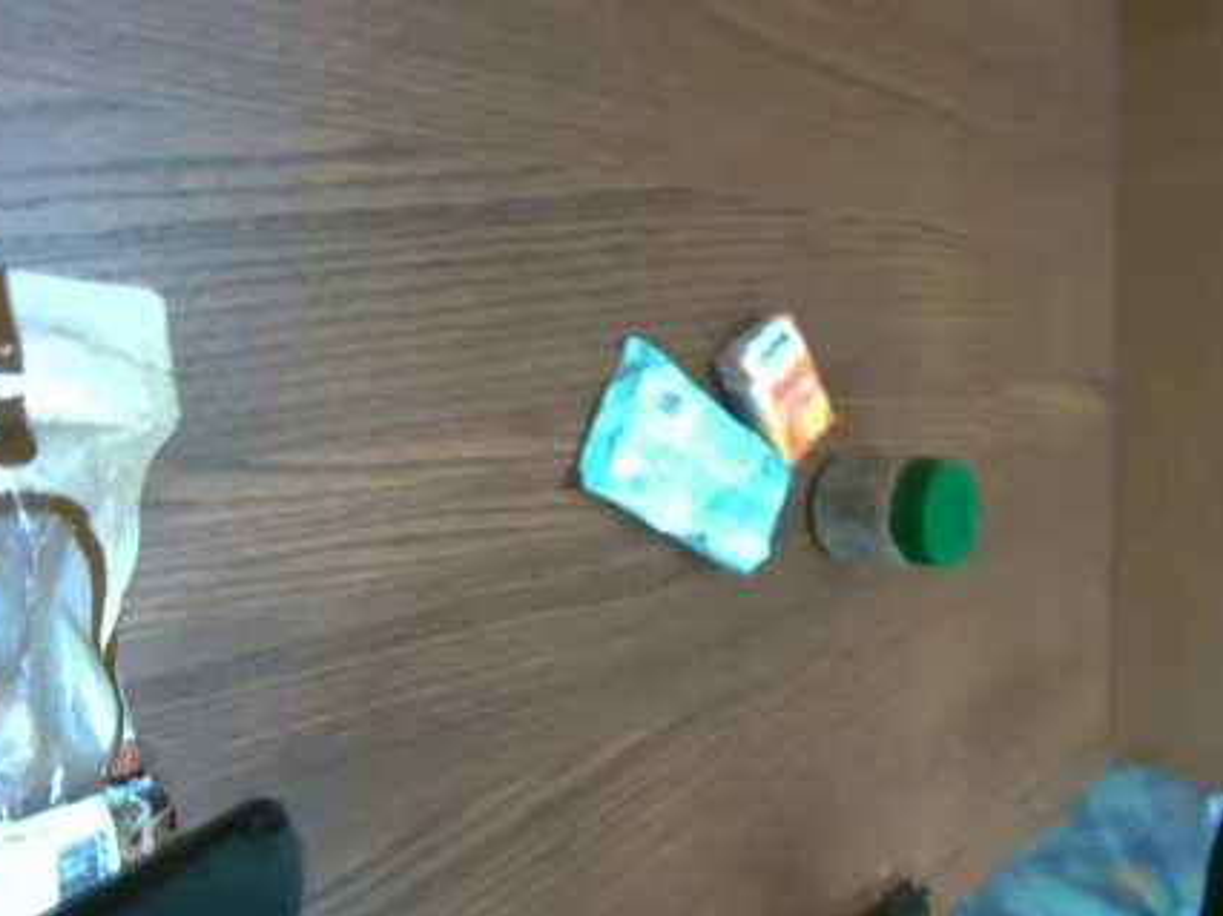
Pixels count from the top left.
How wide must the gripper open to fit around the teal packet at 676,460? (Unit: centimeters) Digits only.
7.3
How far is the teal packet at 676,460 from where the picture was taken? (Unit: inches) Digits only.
18.5
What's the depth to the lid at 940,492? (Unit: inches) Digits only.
21.3
